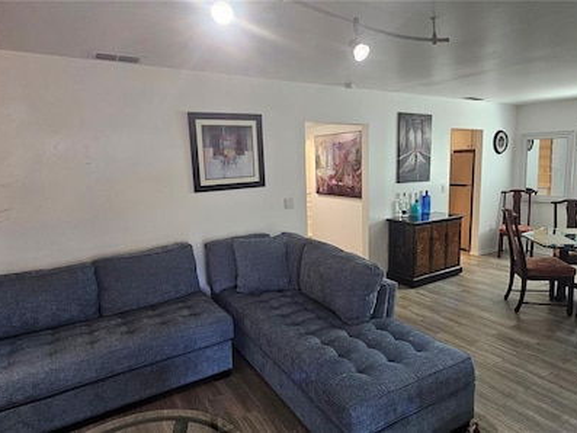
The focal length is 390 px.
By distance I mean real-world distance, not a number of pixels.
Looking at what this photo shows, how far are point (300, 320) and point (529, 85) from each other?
3676mm

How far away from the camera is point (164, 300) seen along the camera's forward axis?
10.0 ft

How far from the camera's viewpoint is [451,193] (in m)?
6.18

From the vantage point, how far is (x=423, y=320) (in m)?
3.64

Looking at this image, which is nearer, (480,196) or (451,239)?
(451,239)

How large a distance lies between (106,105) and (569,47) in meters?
3.44

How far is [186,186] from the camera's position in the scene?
3451 millimetres

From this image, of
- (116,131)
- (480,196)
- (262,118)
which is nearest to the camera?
(116,131)

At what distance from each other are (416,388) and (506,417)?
0.84 meters

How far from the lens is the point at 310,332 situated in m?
2.47

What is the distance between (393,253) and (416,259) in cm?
35

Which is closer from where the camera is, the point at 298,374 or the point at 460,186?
the point at 298,374

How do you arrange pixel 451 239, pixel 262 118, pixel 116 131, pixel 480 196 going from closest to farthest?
1. pixel 116 131
2. pixel 262 118
3. pixel 451 239
4. pixel 480 196

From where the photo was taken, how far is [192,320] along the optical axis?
268 cm

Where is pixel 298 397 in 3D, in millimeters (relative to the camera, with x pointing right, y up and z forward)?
(68, -1046, 2232)

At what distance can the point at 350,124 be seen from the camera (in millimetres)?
4327

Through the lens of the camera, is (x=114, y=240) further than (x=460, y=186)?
No

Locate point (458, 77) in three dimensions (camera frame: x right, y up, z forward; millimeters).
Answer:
(1682, 1366, 3669)

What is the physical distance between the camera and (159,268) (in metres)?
3.09

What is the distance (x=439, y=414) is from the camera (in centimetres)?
199

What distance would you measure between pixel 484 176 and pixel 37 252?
562 centimetres

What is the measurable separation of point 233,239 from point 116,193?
39.4 inches

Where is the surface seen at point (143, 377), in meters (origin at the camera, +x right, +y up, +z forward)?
(-0.90, -1.01, 2.50)
